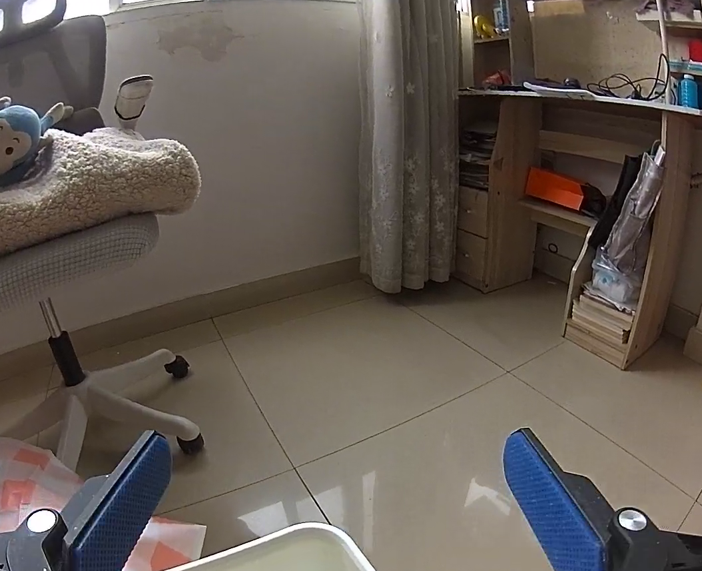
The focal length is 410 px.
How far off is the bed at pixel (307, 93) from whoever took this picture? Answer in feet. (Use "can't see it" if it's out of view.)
can't see it
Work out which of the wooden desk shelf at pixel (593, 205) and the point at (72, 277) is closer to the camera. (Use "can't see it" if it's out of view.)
the point at (72, 277)
